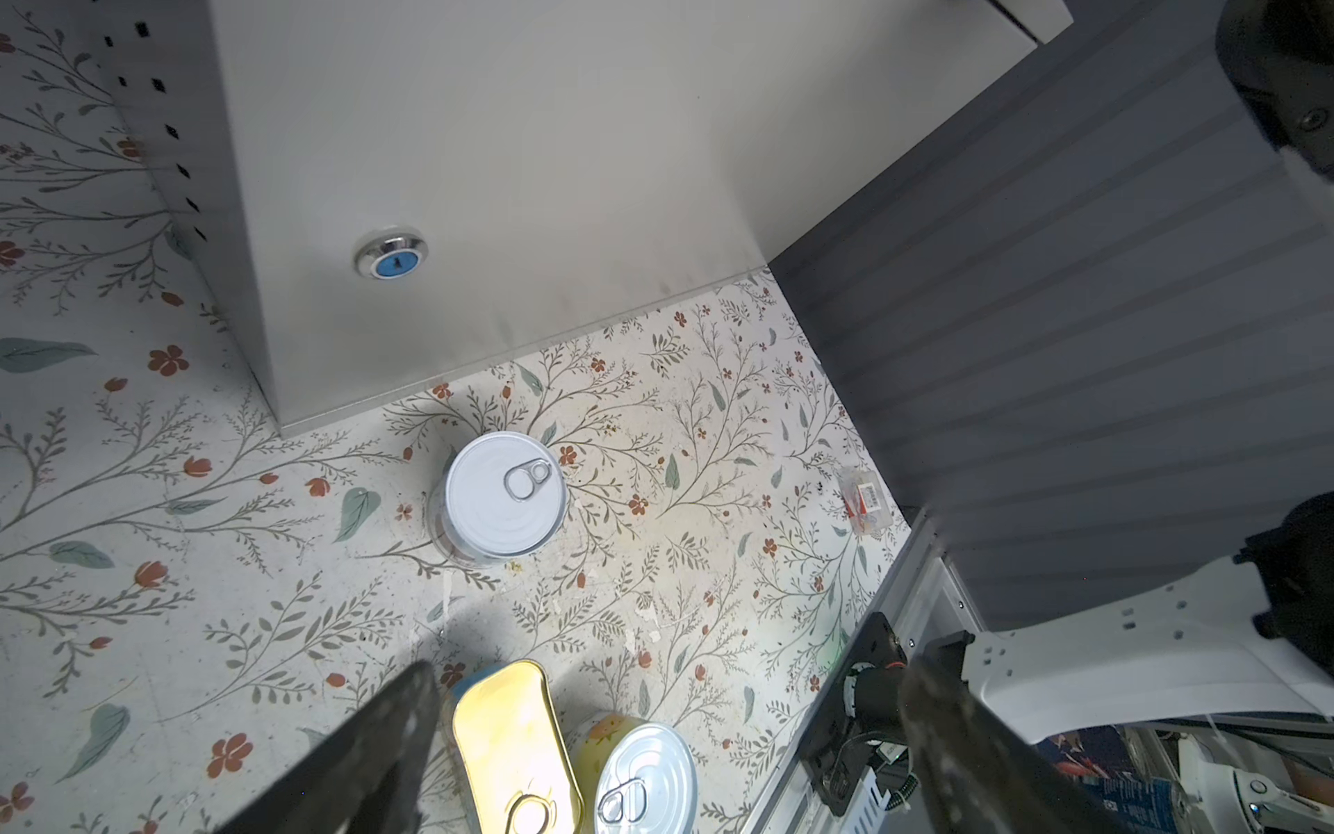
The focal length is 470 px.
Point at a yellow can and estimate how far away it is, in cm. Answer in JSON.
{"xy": [502, 722], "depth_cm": 26.4}
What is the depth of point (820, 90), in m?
0.248
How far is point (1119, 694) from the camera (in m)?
0.305
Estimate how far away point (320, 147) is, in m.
0.126
